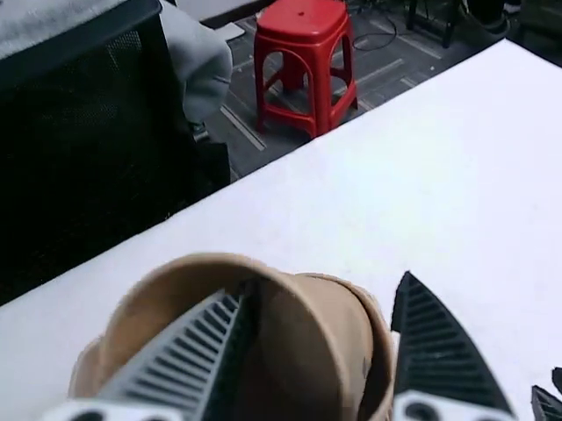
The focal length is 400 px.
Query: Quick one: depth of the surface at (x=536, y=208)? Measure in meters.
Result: ~0.358 meters
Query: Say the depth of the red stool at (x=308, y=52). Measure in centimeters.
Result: ~108.5 centimeters
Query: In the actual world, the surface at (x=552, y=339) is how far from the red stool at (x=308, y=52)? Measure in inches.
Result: ~37.2 inches
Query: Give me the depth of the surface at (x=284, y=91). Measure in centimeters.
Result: ~140.6 centimeters
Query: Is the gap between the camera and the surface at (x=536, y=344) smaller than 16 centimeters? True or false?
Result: false
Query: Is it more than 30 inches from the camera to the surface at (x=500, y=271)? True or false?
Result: false
